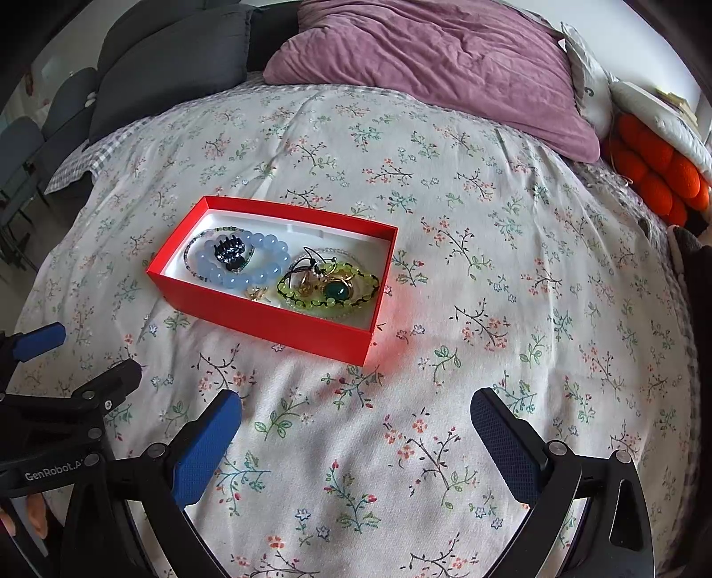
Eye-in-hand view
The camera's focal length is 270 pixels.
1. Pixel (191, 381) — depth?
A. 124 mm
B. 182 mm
B
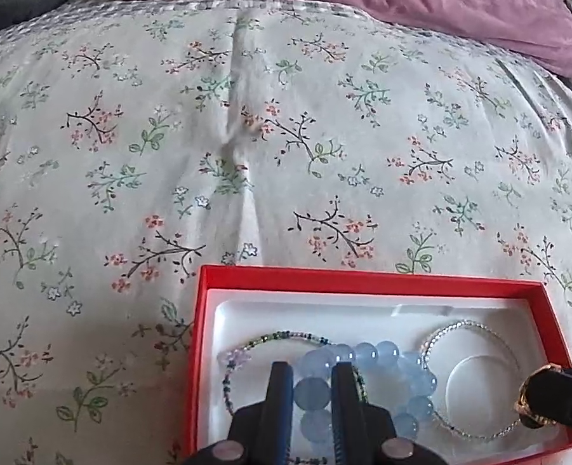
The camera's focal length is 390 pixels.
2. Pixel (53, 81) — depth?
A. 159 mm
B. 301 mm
B
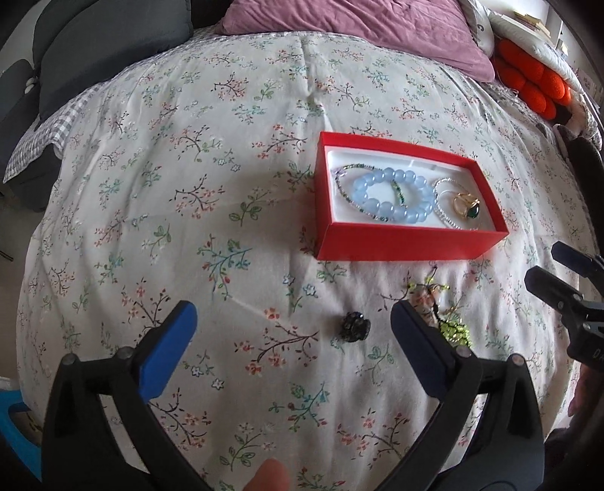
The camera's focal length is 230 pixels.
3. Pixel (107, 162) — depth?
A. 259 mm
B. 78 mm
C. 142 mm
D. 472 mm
A
